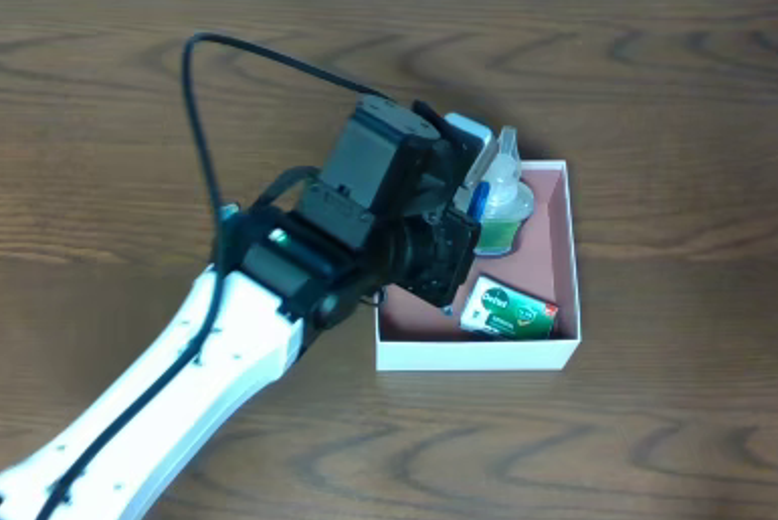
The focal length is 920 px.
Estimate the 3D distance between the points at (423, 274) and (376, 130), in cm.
16.0
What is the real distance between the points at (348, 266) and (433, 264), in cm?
15.0
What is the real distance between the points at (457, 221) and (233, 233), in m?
0.190
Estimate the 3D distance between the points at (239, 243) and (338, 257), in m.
0.057
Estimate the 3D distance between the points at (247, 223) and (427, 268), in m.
0.177
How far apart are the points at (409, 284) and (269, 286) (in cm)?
19.3
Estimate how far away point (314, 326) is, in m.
0.542
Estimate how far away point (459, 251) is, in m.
0.655
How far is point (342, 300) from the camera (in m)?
0.536
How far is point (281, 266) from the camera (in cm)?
52.2
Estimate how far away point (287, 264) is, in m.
0.523
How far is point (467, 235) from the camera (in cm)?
65.0
